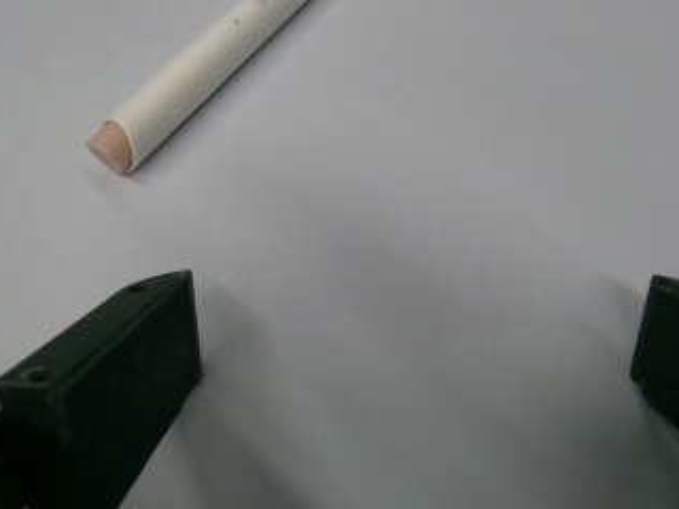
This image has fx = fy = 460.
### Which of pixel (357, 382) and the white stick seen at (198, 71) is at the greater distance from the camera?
the white stick seen at (198, 71)

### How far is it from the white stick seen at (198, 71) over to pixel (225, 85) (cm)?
approximately 1 cm

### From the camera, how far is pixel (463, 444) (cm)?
approximately 9 cm

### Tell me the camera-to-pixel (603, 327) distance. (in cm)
approximately 10 cm

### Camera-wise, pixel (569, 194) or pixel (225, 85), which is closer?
pixel (569, 194)

